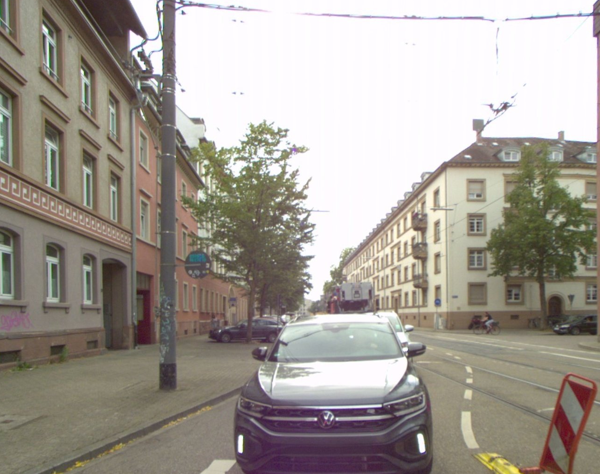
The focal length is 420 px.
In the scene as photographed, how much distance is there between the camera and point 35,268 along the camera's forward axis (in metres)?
11.9

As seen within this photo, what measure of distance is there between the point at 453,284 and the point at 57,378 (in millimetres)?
34468

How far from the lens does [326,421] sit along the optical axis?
3.03m

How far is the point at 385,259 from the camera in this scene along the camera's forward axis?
6599 cm

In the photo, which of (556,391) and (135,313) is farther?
(135,313)

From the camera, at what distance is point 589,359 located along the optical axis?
1392 centimetres

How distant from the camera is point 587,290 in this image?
38.2m

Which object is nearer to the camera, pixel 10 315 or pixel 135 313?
pixel 10 315

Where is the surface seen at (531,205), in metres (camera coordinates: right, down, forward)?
(17.29, -2.18, 32.05)

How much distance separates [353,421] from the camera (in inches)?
118

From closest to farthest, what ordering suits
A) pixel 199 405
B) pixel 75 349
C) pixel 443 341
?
1. pixel 199 405
2. pixel 75 349
3. pixel 443 341

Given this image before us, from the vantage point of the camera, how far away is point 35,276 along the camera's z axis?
1193cm

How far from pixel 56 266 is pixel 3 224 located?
2705 millimetres

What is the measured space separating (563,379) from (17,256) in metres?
14.0

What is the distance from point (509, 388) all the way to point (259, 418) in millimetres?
7246

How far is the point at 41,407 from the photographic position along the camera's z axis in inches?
275

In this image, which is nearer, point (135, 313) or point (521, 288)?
point (135, 313)

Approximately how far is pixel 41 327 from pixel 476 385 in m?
11.6

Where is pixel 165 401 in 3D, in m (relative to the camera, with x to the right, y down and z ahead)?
(-2.57, 3.16, 7.78)

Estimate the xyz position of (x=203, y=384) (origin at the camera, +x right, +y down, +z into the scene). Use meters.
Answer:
(-2.26, 3.47, 9.59)

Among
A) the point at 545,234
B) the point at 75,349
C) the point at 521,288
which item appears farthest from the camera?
the point at 521,288

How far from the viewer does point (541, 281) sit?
33.3 metres

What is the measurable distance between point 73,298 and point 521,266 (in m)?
32.7
